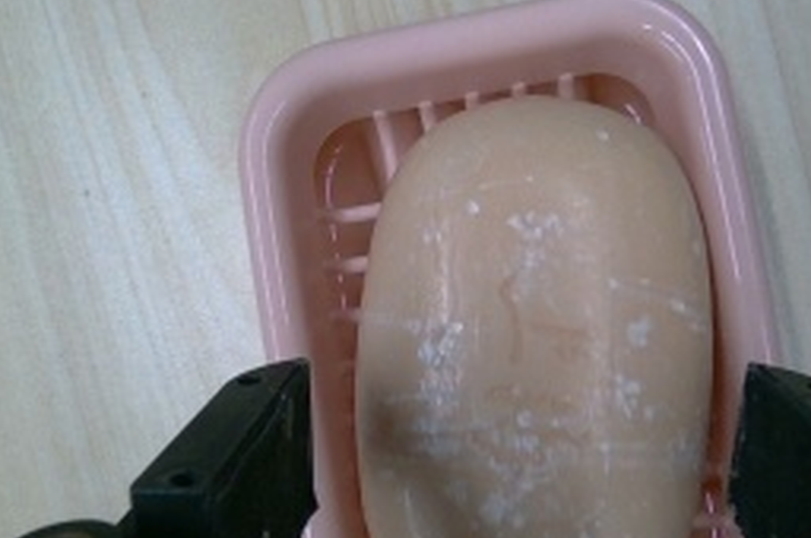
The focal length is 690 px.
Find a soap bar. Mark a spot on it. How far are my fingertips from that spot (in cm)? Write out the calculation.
Where the fingertips would meet: at (509, 394), depth: about 11.2 cm
Soap bar: at (533, 378), depth: about 8.9 cm
Forward = object depth - fingertip depth = 8.9 - 11.2 = -2.3 cm
Right of the fingertips: about 0.1 cm
Down from the fingertips: about -0.3 cm
Straight-line distance = sqrt(forward^2 + right^2 + down^2) = sqrt((-2.3)^2 + 0.1^2 + (-0.3)^2) = 2.3 cm
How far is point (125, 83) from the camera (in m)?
0.156
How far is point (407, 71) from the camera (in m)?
0.119
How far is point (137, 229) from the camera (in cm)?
15.6
